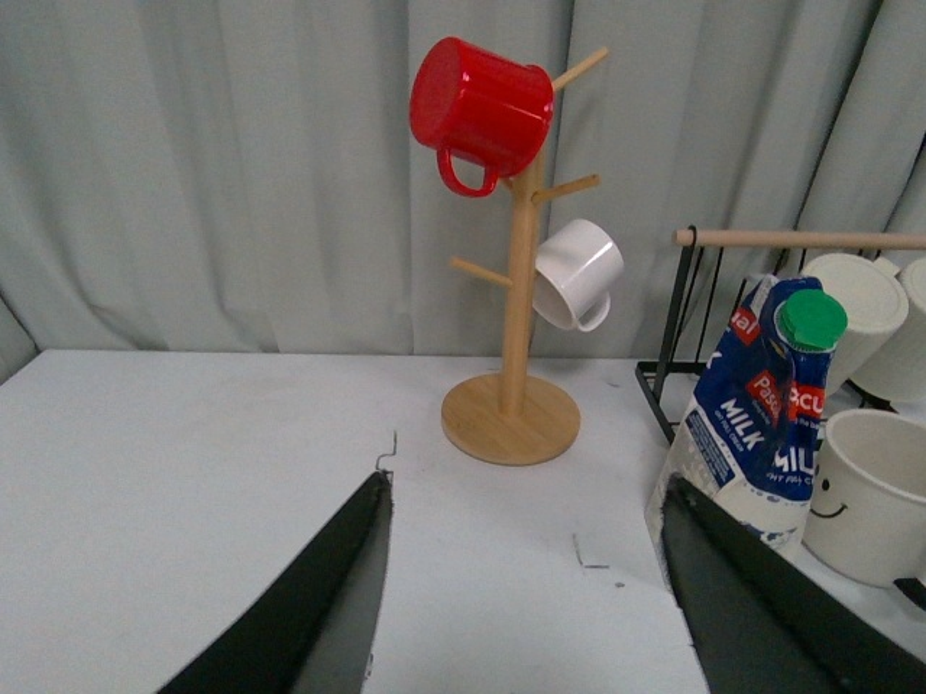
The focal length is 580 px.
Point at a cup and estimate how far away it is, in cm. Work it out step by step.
Pixel: (481, 107)
Edge pixels: (451, 189), (498, 56)
Apparent size = sqrt((498 - 451)^2 + (189 - 56)^2) = 141 px
Real size: about 8.4 cm
Distance from the camera = focal length * real size / apparent size = 580 * 8.4 / 141 = 34.6 cm
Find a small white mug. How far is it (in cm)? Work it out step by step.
Pixel: (865, 521)
Edge pixels: (864, 409), (864, 583)
Apparent size = 583 - 409 = 174 px
Real size: about 11.8 cm
Distance from the camera = focal length * real size / apparent size = 580 * 11.8 / 174 = 39.3 cm
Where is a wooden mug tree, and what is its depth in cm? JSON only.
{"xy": [507, 418], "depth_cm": 51.4}
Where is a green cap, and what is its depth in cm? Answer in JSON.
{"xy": [812, 318], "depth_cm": 28.4}
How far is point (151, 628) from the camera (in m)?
0.35
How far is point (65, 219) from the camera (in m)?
0.52
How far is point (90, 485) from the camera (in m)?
0.45
